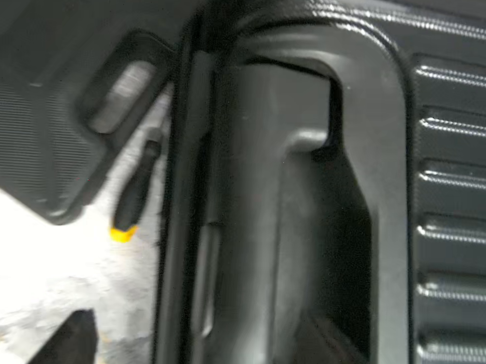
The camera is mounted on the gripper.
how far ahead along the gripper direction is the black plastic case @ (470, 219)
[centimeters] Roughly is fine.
Roughly 4 cm ahead of the tips.
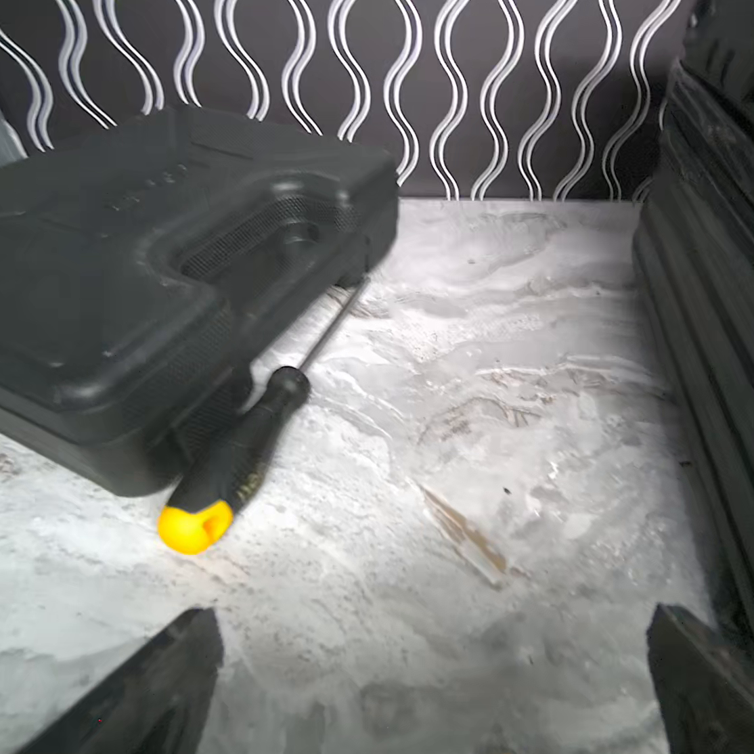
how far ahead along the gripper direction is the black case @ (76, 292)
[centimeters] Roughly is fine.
Roughly 11 cm ahead of the tips.
